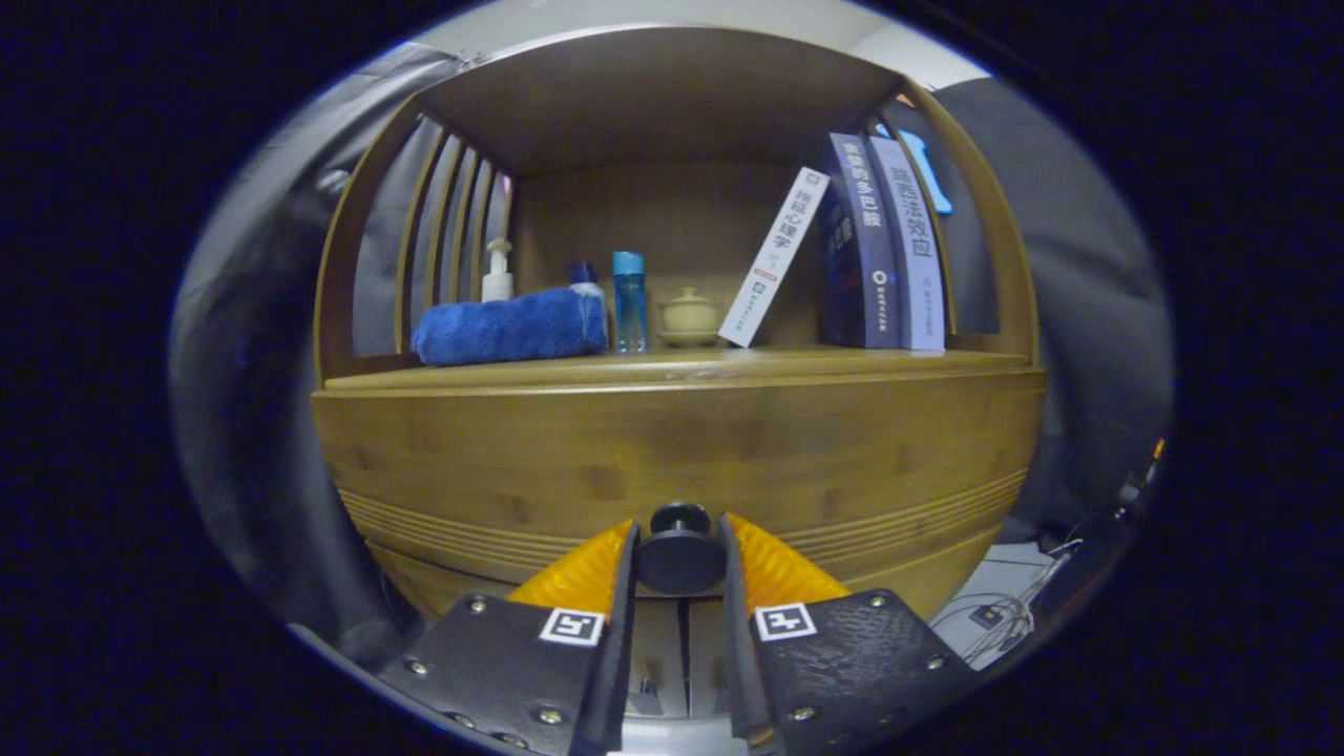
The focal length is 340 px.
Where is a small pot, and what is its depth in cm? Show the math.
Location: (688, 313)
Opposite edges: (662, 310), (715, 308)
Apparent span = √((715 - 662)² + (310 - 308)²) = 53 px
Real span ≈ 6.2 cm
Depth = focal length · real span / apparent span = 340 · 6.2 / 53 = 39.8 cm
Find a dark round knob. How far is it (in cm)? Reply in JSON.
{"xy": [678, 554], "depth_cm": 11.0}
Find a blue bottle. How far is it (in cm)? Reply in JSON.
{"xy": [627, 264], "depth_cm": 39.4}
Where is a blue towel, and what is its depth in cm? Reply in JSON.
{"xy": [539, 327], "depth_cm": 25.5}
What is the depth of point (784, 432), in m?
0.138
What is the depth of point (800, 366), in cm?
14.3
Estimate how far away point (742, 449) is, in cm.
13.9
